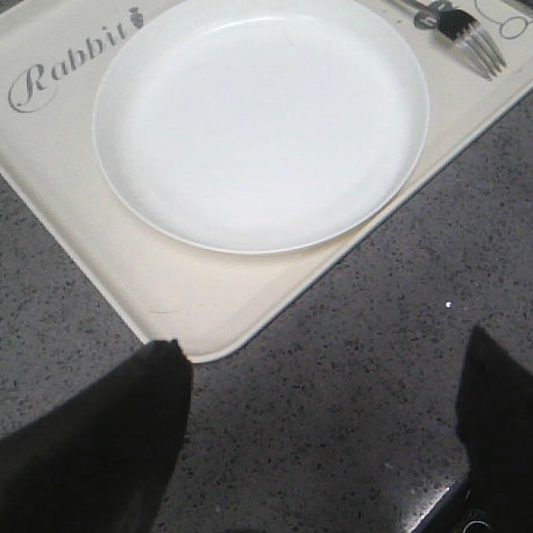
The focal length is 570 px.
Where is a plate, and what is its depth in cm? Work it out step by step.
Position in the image: (260, 125)
Edge pixels: (93, 126), (426, 126)
Apparent span = 426 - 93 = 333 px
Real span: about 18.3 cm
Depth = focal length * real span / apparent span = 570 * 18.3 / 333 = 31.3 cm
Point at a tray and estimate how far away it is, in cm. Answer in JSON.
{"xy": [27, 72], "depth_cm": 35.6}
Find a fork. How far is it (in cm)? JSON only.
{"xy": [456, 23], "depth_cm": 34.8}
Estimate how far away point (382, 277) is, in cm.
29.5
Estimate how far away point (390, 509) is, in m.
0.248
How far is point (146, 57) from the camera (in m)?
0.344
